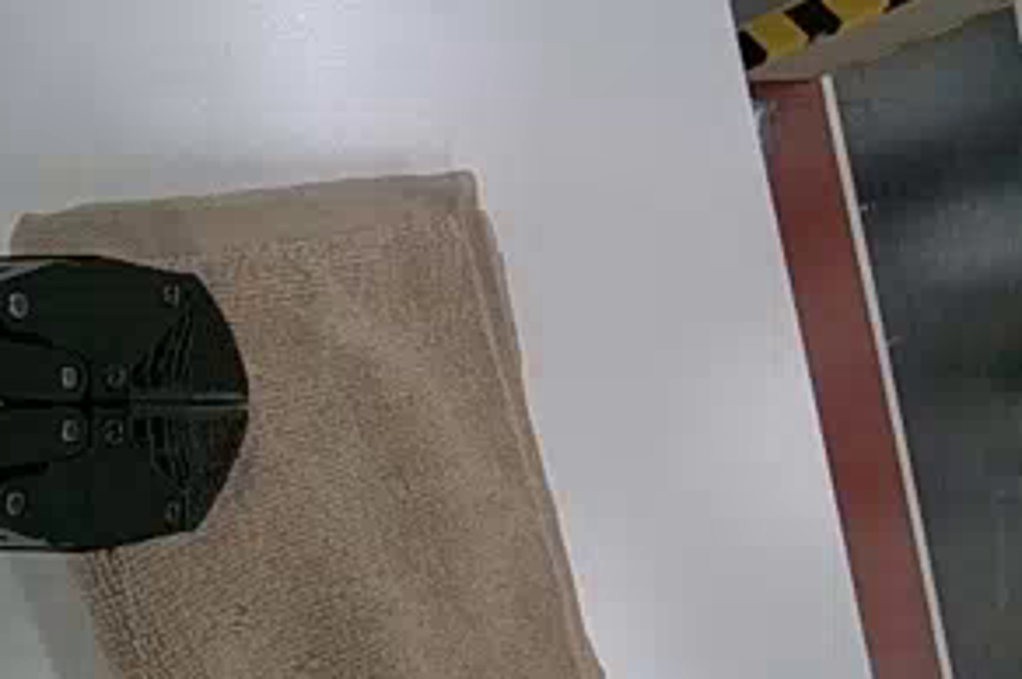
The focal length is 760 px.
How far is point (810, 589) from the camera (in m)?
0.463
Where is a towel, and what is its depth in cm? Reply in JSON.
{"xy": [348, 649], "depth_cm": 22.4}
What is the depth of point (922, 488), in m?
3.025
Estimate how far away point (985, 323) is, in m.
3.882
